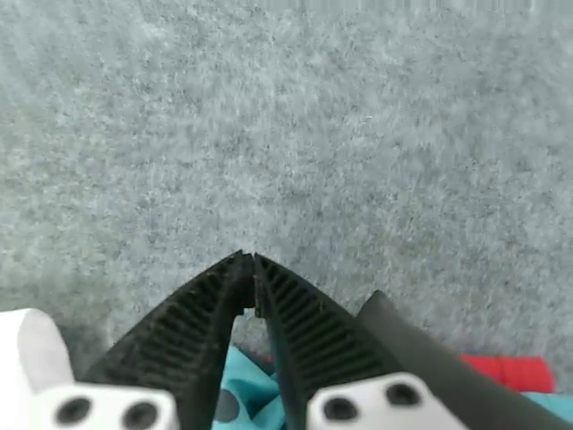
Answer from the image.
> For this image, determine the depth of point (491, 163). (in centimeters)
Its depth is about 18.5 cm.
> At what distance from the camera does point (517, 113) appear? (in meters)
I'd say 0.188 m.
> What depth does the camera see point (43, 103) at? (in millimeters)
Maybe 156 mm.
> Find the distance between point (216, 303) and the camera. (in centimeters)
Depth: 10.6 cm.
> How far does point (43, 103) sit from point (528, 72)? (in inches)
Around 8.3 in.
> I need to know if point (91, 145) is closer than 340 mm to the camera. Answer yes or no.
Yes
